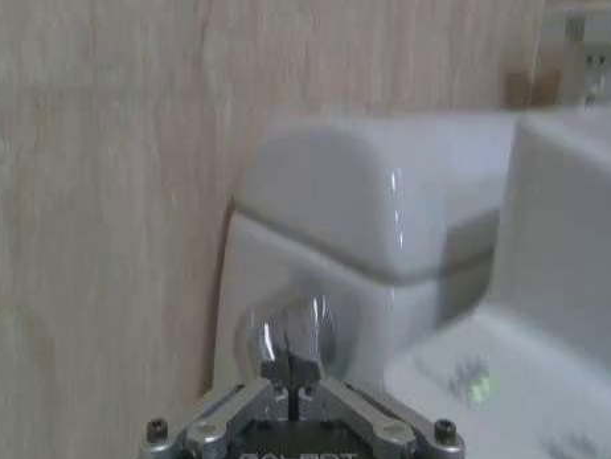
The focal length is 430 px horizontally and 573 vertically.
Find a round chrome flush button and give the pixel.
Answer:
[291,335]

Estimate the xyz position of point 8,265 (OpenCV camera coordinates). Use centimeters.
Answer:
(-17.6, 1.6, 24.0)

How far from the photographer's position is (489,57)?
0.66 meters

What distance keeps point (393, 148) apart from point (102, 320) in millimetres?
208

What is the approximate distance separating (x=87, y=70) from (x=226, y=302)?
0.16 meters

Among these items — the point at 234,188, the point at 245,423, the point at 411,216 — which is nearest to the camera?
the point at 245,423

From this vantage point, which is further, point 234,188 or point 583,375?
point 234,188

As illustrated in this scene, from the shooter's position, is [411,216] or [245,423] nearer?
[245,423]

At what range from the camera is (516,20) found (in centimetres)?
71.9

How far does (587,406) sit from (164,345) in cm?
26.3

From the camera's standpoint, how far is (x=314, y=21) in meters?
0.39

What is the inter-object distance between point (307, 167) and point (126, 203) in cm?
12.6

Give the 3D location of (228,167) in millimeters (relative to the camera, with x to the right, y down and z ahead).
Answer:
(-63, -38, 345)

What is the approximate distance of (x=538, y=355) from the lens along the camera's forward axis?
193 mm

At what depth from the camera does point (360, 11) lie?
1.436ft

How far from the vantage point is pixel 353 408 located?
14.6 cm

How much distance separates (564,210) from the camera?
0.628 feet

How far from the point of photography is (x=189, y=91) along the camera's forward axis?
0.31m
